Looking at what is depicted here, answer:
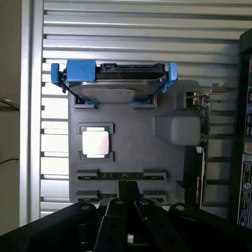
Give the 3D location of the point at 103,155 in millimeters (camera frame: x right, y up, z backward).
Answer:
(-37, -47, -331)

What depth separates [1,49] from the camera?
1.149 metres

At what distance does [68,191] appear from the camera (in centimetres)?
34.9

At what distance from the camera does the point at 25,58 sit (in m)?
0.337

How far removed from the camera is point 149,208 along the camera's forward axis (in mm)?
105

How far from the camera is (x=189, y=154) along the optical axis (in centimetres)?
30.2

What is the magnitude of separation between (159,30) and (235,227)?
33.4 centimetres

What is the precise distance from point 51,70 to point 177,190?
268 millimetres

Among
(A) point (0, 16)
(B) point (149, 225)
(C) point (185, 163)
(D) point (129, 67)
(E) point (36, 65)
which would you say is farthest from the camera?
(A) point (0, 16)

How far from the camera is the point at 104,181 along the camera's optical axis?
1.131ft

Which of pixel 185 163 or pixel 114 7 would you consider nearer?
pixel 185 163

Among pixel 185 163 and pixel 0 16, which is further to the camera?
pixel 0 16

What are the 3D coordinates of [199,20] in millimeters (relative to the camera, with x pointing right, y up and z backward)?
(122, 177, -355)

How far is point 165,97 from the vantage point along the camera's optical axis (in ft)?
1.133

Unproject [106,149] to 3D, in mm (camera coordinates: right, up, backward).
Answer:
(-31, -37, -330)

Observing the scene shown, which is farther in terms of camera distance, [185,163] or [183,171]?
[183,171]

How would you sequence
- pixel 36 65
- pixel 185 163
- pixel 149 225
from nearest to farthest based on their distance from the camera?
1. pixel 149 225
2. pixel 185 163
3. pixel 36 65

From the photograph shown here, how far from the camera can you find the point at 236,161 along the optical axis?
0.347 meters

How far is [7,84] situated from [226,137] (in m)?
1.196

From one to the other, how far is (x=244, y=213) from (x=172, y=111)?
205 mm

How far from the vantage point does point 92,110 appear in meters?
0.339

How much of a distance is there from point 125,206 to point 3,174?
4.296 feet

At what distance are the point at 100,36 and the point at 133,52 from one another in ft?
0.200
